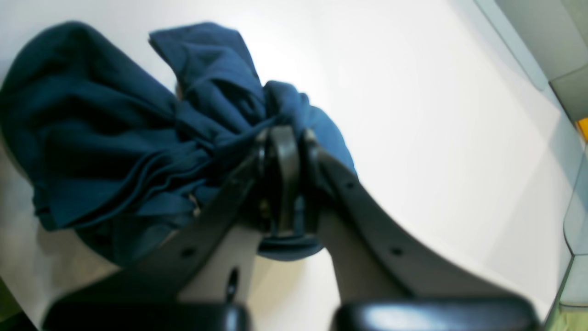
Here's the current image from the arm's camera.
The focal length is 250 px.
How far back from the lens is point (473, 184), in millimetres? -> 346 millimetres
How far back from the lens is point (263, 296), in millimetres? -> 219 millimetres
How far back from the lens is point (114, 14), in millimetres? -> 208 millimetres
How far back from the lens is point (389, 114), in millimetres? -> 309 millimetres
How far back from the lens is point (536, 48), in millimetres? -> 478 millimetres
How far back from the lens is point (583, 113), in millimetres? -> 499 millimetres
